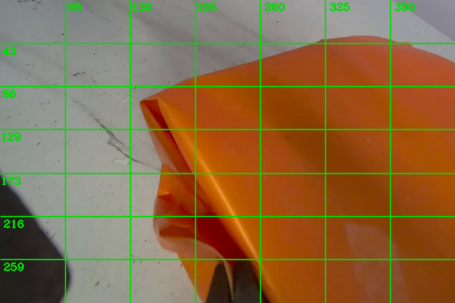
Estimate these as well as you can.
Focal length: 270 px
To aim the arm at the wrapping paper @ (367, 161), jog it 6 centimeters to the right and 2 centimeters up.
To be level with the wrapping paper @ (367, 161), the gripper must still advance 4 centimeters.
